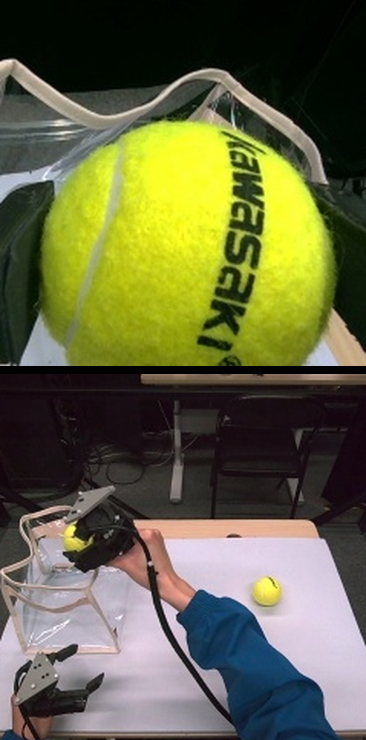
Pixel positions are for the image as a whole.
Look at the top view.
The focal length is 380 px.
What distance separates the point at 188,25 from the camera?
121.8 cm

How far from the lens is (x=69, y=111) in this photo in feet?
0.71

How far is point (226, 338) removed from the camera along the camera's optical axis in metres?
0.07

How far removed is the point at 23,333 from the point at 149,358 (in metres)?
0.03

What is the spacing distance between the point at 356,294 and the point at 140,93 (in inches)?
58.25

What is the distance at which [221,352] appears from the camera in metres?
0.07

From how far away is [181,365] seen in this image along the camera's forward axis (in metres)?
0.07

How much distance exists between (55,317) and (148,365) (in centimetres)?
2.1

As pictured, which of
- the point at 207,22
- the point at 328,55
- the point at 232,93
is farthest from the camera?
the point at 328,55

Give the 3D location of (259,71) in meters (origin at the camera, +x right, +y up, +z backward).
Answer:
(0.300, 0.443, -1.539)

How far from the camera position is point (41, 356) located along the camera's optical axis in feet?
0.98

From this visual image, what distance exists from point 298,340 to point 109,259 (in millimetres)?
38

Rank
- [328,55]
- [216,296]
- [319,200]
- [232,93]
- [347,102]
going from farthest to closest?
1. [347,102]
2. [328,55]
3. [232,93]
4. [319,200]
5. [216,296]

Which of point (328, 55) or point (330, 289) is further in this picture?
point (328, 55)

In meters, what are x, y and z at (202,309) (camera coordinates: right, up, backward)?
(0.003, -0.022, -0.067)

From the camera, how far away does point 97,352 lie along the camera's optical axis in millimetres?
71

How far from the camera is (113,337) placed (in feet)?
0.23

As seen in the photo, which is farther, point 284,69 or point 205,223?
point 284,69

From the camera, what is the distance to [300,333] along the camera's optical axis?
72 millimetres

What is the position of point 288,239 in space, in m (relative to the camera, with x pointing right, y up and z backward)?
(0.019, -0.010, -0.072)

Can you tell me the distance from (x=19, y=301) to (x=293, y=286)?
2.02 inches

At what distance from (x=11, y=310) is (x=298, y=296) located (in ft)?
0.17
